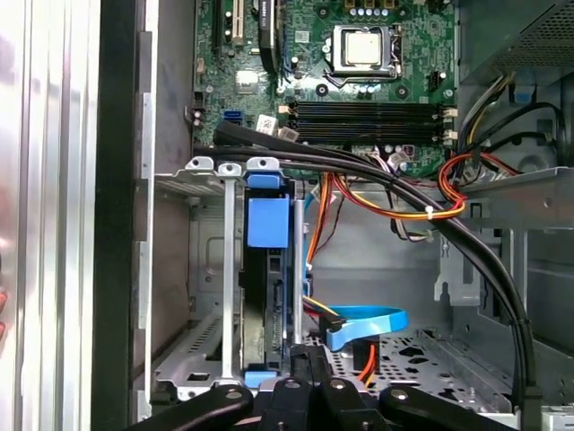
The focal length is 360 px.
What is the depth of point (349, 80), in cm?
33.2
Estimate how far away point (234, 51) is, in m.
0.332
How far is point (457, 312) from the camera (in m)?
0.324
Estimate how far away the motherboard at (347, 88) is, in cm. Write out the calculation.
Real size ≈ 24.6 cm
Edge pixels: (194, 88), (454, 88)
Size in pixels = 454 − 194 = 260 px
Distance from the camera = focal length × real size ÷ size in pixels = 360 × 24.6 ÷ 260 = 34.1 cm
